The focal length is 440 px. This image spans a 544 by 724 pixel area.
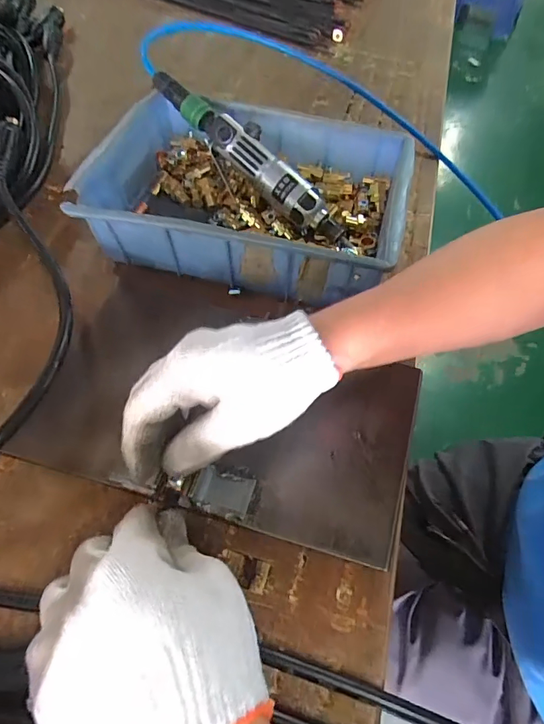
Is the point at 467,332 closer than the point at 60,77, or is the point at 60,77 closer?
the point at 467,332

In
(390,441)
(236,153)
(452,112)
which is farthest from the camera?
(452,112)

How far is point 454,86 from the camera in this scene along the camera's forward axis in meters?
2.186

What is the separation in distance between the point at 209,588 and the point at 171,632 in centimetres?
3.0

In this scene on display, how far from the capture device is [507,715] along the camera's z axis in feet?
1.152

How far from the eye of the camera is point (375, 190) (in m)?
0.477

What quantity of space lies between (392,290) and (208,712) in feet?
0.828

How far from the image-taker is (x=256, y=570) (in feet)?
1.020

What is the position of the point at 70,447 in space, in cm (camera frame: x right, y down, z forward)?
(-15.2, 6.5, 34.4)

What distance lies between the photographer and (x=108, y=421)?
1.166 ft

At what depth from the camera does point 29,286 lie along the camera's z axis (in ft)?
1.403

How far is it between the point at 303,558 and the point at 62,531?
6.79 inches

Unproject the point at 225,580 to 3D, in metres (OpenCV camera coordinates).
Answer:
(-0.025, 0.118, 0.240)

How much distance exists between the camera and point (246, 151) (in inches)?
17.53

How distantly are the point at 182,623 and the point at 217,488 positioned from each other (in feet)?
0.387

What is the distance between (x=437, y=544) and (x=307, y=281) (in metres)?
0.299

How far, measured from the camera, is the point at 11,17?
66.8cm

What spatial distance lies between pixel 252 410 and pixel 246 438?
0.059ft

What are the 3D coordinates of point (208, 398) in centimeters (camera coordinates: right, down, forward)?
(-3.9, 2.3, 27.6)

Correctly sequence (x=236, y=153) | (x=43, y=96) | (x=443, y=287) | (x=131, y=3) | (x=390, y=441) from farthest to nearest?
(x=131, y=3) → (x=43, y=96) → (x=236, y=153) → (x=390, y=441) → (x=443, y=287)

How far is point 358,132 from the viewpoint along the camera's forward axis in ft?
1.504

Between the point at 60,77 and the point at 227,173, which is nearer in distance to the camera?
the point at 227,173

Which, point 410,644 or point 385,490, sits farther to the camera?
point 410,644
